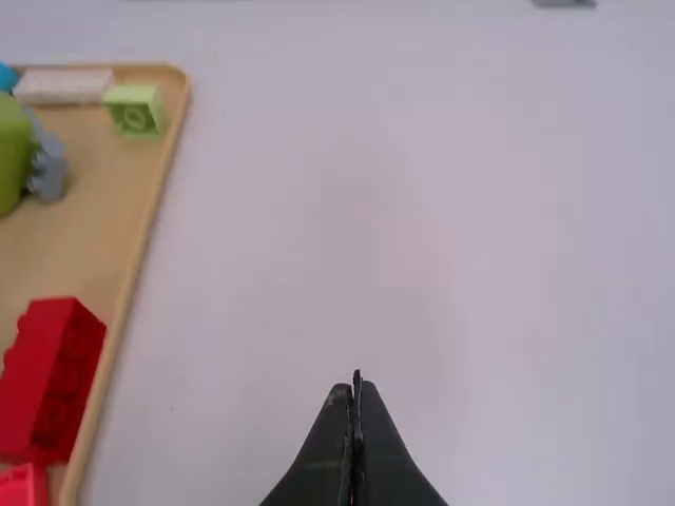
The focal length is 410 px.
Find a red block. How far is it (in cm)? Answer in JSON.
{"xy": [53, 374], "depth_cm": 16.6}
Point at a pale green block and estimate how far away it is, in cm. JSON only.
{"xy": [135, 110], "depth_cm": 27.6}
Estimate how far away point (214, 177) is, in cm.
27.4
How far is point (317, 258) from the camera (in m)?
0.237
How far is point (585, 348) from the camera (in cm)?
20.7
